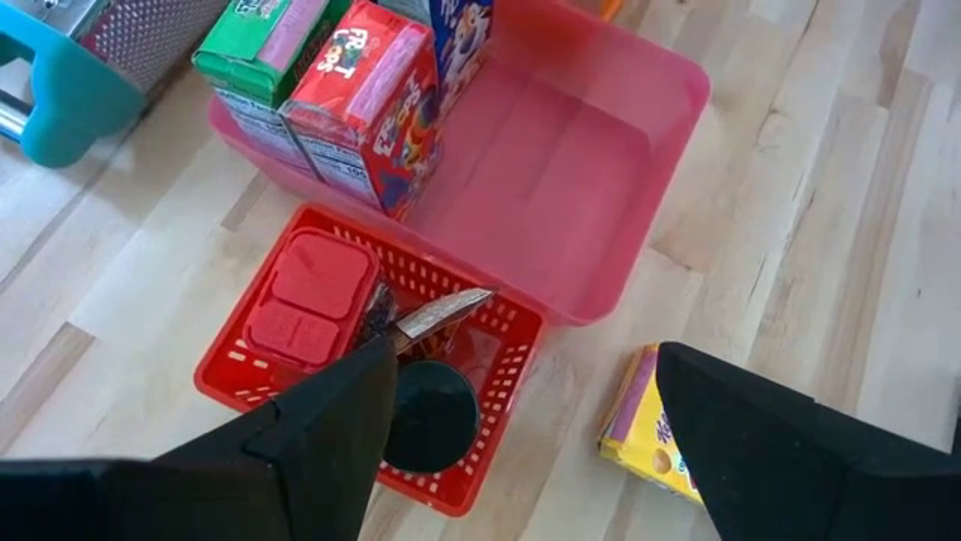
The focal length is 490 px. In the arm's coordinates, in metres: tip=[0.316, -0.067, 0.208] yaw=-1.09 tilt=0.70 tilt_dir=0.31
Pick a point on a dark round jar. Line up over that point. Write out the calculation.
Dark round jar: pixel (428, 414)
Going straight down, the gripper lands at: (479, 397)
Gap right in the image ≈ -0.020 m
Gap up in the image ≈ -0.006 m
Image right, in the arm's axes = (cos(yaw), sin(yaw)) = (cos(-1.09), sin(-1.09)) = (0.462, -0.887)
Image up, in the arm's axes = (-sin(yaw), cos(yaw)) = (0.887, 0.462)
Move = gap right × image right + gap up × image up = -0.020 × (0.462, -0.887) + (-0.006) × (0.887, 0.462) = (-0.015, 0.015) m
Target = tip + move = (0.316, -0.067) + (-0.015, 0.015) = (0.301, -0.052) m
Length of the move = √((-0.015)² + 0.015²) = 0.021 m
Lined up before the move (within 0.02 m)? 0.021 ≥ 0.02, so no
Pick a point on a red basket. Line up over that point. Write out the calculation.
Red basket: pixel (496, 322)
Going straight down, the gripper lands at: (479, 397)
Gap right in the image ≈ 0.021 m
Gap up in the image ≈ 0.052 m
Image right, in the arm's axes = (cos(yaw), sin(yaw)) = (cos(-1.09), sin(-1.09)) = (0.462, -0.887)
Image up, in the arm's axes = (-sin(yaw), cos(yaw)) = (0.887, 0.462)
Move = gap right × image right + gap up × image up = 0.021 × (0.462, -0.887) + 0.052 × (0.887, 0.462) = (0.056, 0.005) m
Target = tip + move = (0.316, -0.067) + (0.056, 0.005) = (0.372, -0.062) m
Length of the move = √(0.056² + 0.005²) = 0.056 m
Lined up before the move (within 0.02 m)? 0.056 ≥ 0.02, so no
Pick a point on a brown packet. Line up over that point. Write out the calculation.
Brown packet: pixel (437, 314)
Going straight down, the gripper lands at: (479, 397)
Gap right in the image ≈ -0.018 m
Gap up in the image ≈ 0.035 m
Image right, in the arm's axes = (cos(yaw), sin(yaw)) = (cos(-1.09), sin(-1.09)) = (0.462, -0.887)
Image up, in the arm's axes = (-sin(yaw), cos(yaw)) = (0.887, 0.462)
Move = gap right × image right + gap up × image up = -0.018 × (0.462, -0.887) + 0.035 × (0.887, 0.462) = (0.023, 0.032) m
Target = tip + move = (0.316, -0.067) + (0.023, 0.032) = (0.339, -0.035) m
Length of the move = √(0.023² + 0.032²) = 0.039 m
Lined up before the move (within 0.02 m)? 0.039 ≥ 0.02, so no
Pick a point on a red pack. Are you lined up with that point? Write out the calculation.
Red pack: pixel (308, 298)
Going straight down, the gripper lands at: (479, 397)
Gap right in the image ≈ -0.076 m
Gap up in the image ≈ 0.046 m
Image right, in the arm's axes = (cos(yaw), sin(yaw)) = (cos(-1.09), sin(-1.09)) = (0.462, -0.887)
Image up, in the arm's axes = (-sin(yaw), cos(yaw)) = (0.887, 0.462)
Move = gap right × image right + gap up × image up = -0.076 × (0.462, -0.887) + 0.046 × (0.887, 0.462) = (0.006, 0.089) m
Target = tip + move = (0.316, -0.067) + (0.006, 0.089) = (0.322, 0.022) m
Length of the move = √(0.006² + 0.089²) = 0.089 m
Lined up (within 0.02 m)? 0.089 ≥ 0.02, so no
